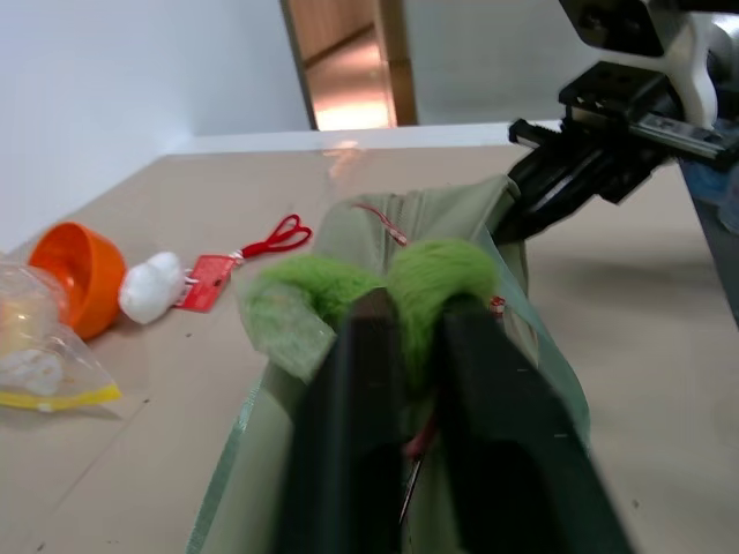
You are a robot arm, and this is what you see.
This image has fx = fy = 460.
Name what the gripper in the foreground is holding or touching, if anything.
a fuzzy green item
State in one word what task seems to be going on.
Packing
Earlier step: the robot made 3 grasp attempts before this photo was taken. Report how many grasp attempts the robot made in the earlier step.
The robot made 3 grasp attempts.
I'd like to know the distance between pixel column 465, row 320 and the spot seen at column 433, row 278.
0.013 m
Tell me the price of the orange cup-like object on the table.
I can't tell its price from the photo.
